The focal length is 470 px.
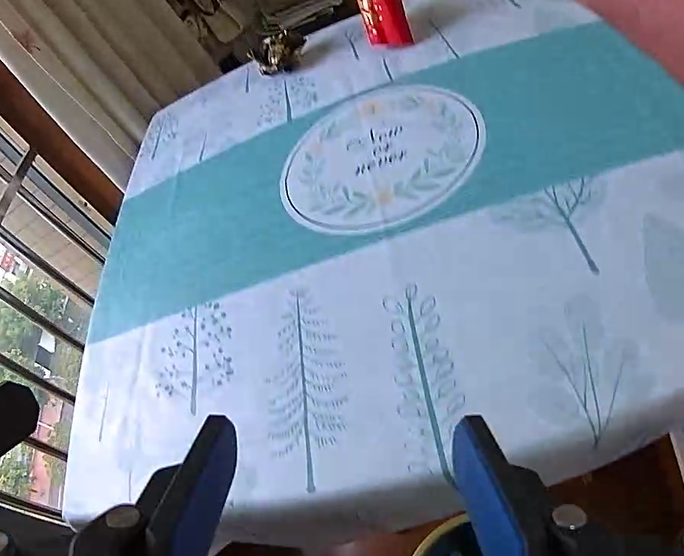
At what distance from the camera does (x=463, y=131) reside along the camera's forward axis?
0.397 meters

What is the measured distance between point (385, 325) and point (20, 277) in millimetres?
776

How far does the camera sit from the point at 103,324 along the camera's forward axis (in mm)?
460

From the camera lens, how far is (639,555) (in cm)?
6.3

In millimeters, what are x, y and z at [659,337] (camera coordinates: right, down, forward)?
(191, 33, 233)

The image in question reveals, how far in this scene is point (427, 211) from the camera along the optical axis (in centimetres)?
36.1

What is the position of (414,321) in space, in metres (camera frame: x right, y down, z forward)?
(0.049, 0.029, 0.312)

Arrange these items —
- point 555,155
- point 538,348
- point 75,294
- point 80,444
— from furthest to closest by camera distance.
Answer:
point 75,294
point 80,444
point 555,155
point 538,348

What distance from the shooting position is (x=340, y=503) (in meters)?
0.268

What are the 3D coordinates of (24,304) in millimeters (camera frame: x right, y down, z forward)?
(-599, 42, 737)

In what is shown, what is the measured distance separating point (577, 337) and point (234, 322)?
0.859 feet

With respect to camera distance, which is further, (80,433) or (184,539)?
(80,433)

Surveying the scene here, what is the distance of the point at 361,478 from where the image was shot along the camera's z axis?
26.4 cm

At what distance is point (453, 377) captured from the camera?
27.7 cm

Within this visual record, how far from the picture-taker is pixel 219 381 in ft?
1.151

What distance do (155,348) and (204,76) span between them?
85.9cm

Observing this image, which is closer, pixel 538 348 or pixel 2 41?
pixel 538 348

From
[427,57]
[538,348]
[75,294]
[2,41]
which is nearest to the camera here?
[538,348]

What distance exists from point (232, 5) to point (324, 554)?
54.65 inches

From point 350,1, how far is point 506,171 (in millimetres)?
1031

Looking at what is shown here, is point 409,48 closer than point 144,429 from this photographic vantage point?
No

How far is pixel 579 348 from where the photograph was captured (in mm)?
253

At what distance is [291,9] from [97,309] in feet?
3.436
